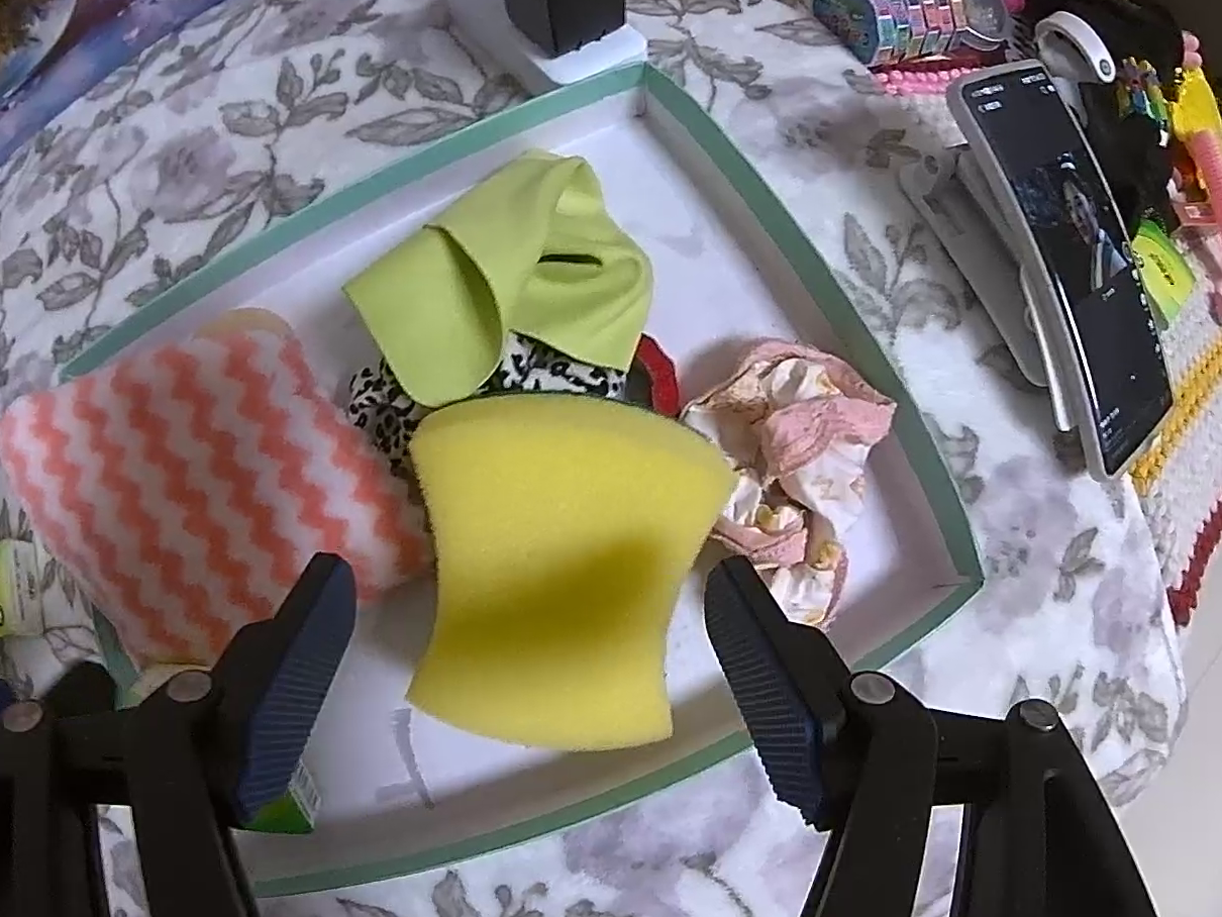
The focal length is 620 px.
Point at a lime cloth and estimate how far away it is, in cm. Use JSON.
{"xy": [526, 252], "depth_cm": 16.2}
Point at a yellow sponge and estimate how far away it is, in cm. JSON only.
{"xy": [572, 513], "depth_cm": 13.8}
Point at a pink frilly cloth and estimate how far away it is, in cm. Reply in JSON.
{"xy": [185, 477], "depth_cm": 16.7}
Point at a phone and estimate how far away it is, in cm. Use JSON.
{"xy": [1004, 121], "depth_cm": 16.0}
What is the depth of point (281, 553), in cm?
17.6
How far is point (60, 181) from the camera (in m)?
0.311
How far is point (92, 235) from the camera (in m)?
0.286
